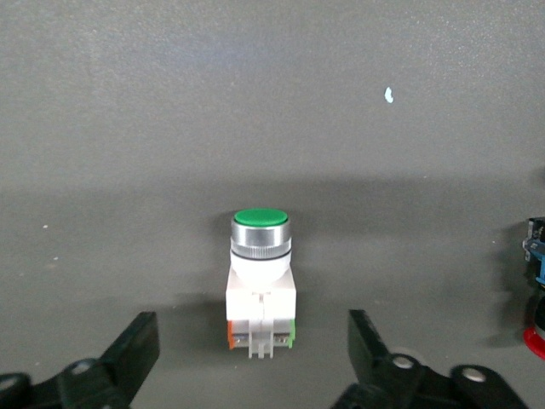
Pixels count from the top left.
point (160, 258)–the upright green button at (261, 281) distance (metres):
0.06
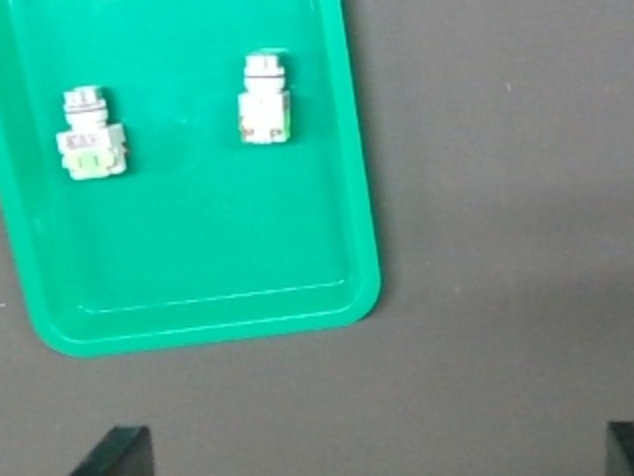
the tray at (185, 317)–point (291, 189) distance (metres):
0.13
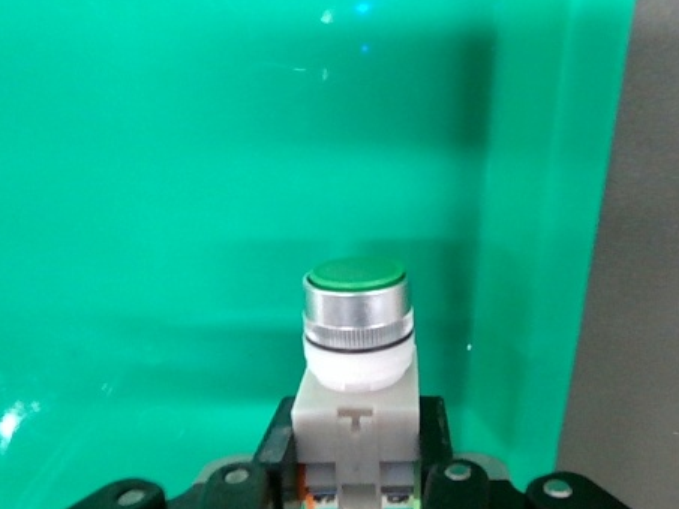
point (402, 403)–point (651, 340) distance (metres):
0.10
